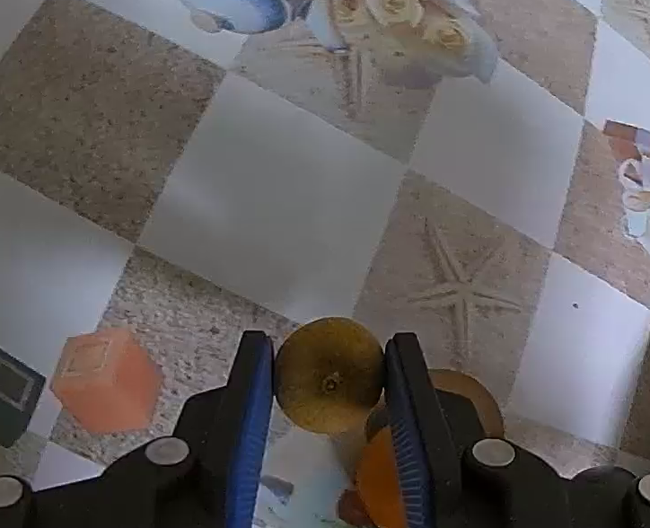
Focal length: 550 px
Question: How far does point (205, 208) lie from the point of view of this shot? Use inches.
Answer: 6.2 in.

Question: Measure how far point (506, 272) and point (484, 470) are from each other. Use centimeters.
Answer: 12.1 cm.

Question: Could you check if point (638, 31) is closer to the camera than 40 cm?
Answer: Yes.

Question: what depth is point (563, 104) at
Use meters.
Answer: 0.208 m.

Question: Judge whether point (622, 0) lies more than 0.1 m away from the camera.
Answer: Yes.

